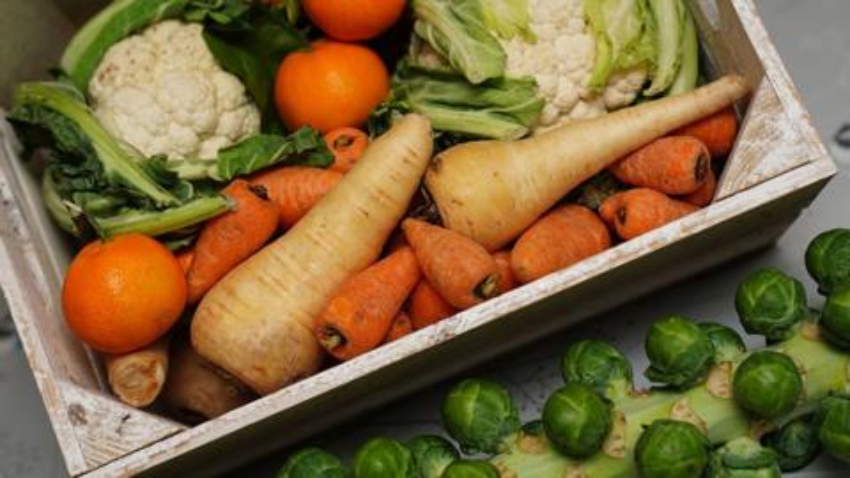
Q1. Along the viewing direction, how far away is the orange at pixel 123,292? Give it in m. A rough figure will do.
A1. about 1.05 m

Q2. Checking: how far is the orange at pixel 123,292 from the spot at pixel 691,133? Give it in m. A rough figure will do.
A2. about 0.36 m

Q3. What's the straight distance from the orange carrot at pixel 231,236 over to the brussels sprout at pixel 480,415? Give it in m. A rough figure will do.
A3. about 0.19 m

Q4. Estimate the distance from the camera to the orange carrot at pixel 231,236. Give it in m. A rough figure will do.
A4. about 1.10 m

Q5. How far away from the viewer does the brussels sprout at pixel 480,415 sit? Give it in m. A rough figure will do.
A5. about 1.03 m

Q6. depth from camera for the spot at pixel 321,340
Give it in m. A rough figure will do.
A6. about 1.07 m

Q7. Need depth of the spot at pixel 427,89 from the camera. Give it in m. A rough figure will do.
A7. about 1.14 m

